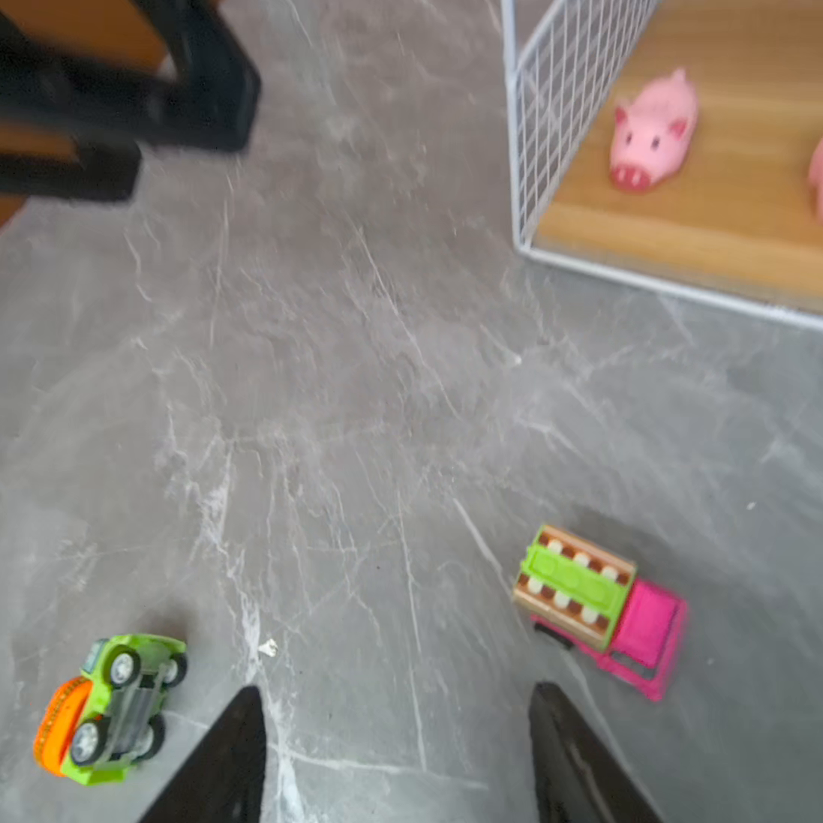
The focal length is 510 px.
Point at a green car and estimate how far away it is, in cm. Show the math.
Position in the image: (103, 730)
Edges: (61, 688), (164, 724)
Size in the image = sqrt((164 - 61)^2 + (724 - 688)^2) = 109 px
Actual size: about 3.9 cm
Depth = focal length * actual size / size in the image = 510 * 3.9 / 109 = 18.2 cm
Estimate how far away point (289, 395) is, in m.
0.252
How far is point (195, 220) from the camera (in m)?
0.341
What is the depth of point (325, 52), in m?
0.394
